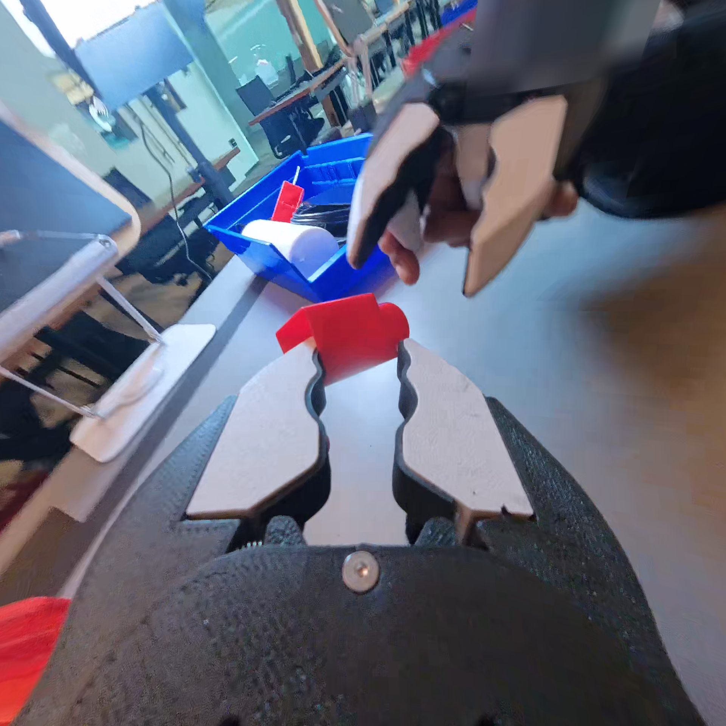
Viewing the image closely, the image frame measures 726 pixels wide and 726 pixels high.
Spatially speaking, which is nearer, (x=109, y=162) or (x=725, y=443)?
(x=725, y=443)

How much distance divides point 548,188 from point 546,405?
126 millimetres

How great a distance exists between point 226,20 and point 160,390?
6.615 metres

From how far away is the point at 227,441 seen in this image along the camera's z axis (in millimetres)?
78

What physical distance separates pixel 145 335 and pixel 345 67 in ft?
10.572

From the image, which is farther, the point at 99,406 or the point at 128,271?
the point at 128,271

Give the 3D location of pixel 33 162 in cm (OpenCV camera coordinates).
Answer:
(-38.1, -23.3, 35.2)

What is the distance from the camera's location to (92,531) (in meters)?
0.306

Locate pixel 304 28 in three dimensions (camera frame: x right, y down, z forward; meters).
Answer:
(-0.767, -4.366, 3.972)

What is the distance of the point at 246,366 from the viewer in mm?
370

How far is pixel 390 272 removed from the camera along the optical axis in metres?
0.362

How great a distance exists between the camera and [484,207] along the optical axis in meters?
0.128

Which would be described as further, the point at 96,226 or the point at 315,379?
the point at 96,226

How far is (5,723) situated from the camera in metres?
0.178

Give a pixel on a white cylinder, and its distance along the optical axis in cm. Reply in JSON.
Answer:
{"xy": [292, 241], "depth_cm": 35.0}

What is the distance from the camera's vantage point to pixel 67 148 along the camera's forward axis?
3555 mm

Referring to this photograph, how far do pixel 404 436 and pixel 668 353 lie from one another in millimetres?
198

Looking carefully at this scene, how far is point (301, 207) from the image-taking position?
0.440 metres
